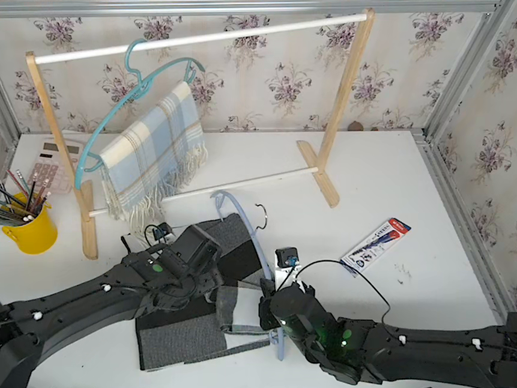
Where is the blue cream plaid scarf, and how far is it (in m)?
(158, 160), 0.915 m
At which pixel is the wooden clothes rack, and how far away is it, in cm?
(322, 170), 112.9 cm
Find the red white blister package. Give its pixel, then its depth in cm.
(393, 230), 101.0 cm
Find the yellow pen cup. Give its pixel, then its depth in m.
(37, 235), 0.926 m
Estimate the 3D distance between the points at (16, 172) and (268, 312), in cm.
76.3
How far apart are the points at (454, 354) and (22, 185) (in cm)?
83.5
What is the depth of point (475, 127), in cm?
109.3
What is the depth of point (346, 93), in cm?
91.8
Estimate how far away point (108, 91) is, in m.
1.170
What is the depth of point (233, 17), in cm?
102.9
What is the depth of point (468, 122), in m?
1.120
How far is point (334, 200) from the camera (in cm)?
107.7
